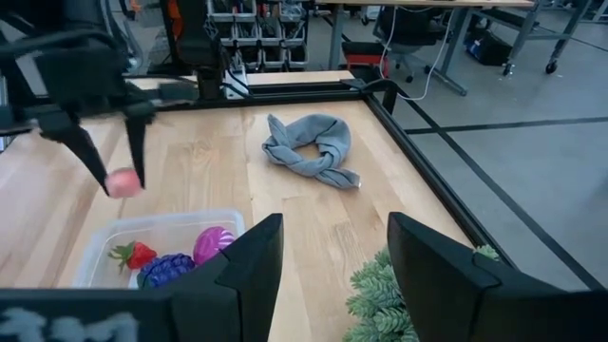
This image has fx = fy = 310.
Suppose the fingertips of the gripper sit at the origin. Along the camera axes, x right, y down, z forward, where is the spiky green plant, in inches?

1.8, 3.5, 5.4

